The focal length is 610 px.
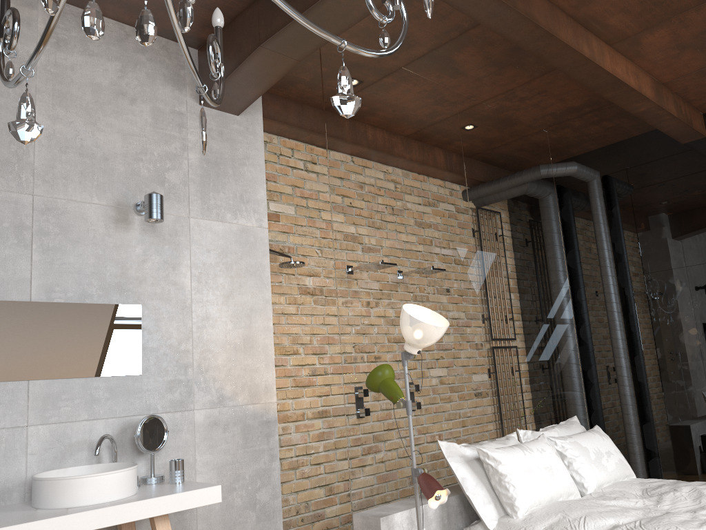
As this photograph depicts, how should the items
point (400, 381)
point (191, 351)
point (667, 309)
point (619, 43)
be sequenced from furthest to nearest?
point (667, 309)
point (619, 43)
point (400, 381)
point (191, 351)

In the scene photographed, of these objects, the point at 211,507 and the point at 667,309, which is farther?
the point at 667,309

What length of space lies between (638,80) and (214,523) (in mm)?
4201

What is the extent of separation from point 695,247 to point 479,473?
3450 mm

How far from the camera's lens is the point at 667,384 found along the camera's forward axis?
567 centimetres

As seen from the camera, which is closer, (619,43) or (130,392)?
(130,392)

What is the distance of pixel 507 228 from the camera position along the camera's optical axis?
16.2 ft

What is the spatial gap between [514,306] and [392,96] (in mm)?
1877

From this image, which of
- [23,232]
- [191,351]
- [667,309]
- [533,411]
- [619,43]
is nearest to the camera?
[23,232]

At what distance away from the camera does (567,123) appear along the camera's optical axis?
18.4 feet

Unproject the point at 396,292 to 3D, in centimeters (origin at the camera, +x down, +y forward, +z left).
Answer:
(18, 388, -28)

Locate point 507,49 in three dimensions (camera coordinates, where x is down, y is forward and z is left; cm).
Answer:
(-149, 423, -107)

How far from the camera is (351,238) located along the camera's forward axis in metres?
3.68

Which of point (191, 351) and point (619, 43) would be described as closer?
point (191, 351)

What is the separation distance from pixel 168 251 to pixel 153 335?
491 mm

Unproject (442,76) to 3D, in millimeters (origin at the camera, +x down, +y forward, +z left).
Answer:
(-1398, 4549, -664)

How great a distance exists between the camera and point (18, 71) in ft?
10.3

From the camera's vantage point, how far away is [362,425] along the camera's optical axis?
3.47 m

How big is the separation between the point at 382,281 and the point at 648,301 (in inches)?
132

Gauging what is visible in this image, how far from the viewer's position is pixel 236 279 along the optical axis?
3817 mm

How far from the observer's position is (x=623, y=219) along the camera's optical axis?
6073mm

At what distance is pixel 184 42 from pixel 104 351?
86.9 inches

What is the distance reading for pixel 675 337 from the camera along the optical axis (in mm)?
5643
